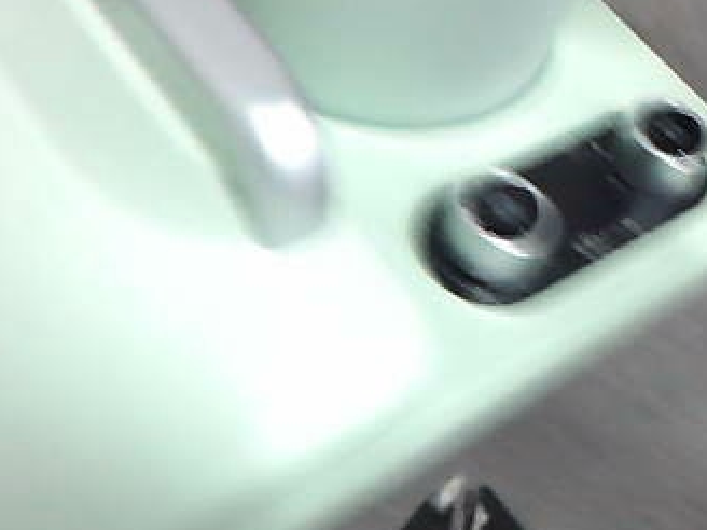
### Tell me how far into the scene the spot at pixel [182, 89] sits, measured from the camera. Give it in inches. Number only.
11.4

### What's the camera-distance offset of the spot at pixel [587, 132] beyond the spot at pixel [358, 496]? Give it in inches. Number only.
3.5

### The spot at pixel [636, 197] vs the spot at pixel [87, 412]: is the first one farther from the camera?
Yes

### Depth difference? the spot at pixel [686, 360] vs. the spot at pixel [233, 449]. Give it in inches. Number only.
5.8

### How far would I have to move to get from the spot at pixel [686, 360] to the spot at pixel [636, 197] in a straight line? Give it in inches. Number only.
3.2

